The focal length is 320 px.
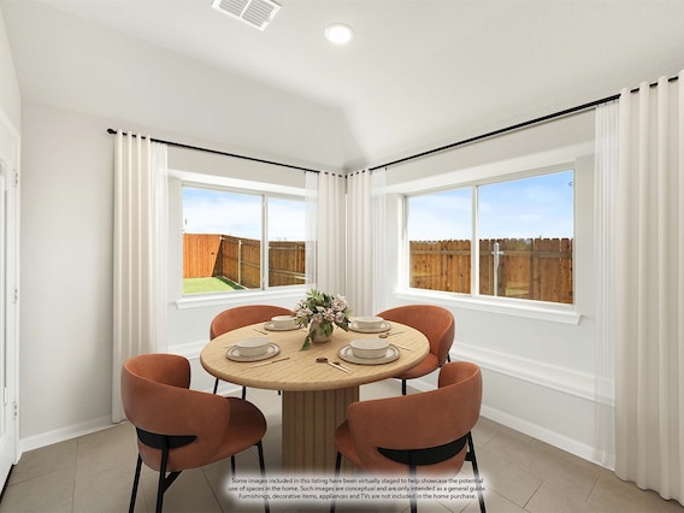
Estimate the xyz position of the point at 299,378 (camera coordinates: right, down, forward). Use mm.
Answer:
(-183, 536, 1433)

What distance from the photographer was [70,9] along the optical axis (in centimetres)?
212

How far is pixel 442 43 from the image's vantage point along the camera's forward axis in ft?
7.78

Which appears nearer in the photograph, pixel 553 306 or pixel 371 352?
pixel 371 352

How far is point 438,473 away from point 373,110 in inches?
121

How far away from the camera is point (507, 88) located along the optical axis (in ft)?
7.70

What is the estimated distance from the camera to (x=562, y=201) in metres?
2.63

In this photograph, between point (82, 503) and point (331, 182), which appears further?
point (331, 182)

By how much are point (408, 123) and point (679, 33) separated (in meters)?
1.89

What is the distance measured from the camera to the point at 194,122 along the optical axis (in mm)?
2965

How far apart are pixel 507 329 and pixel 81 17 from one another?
12.8 feet

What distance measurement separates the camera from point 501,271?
3.08 meters

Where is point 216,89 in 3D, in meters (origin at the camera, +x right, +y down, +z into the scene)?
(-1.07, -1.43, 2.84)

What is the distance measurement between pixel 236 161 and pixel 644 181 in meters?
3.22

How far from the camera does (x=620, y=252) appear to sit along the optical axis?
1855mm

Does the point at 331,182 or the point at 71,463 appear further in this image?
the point at 331,182

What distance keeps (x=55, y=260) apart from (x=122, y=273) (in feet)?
1.35

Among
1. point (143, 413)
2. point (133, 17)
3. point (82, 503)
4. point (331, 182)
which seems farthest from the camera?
point (331, 182)

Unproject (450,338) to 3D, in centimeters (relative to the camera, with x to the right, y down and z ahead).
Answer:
(85, 64, 246)

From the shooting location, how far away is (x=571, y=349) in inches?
95.0

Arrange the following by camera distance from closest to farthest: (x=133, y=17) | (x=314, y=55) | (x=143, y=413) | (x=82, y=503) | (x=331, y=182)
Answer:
(x=143, y=413) → (x=82, y=503) → (x=133, y=17) → (x=314, y=55) → (x=331, y=182)

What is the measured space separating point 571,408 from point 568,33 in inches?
97.2

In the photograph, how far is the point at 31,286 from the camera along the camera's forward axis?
7.91ft
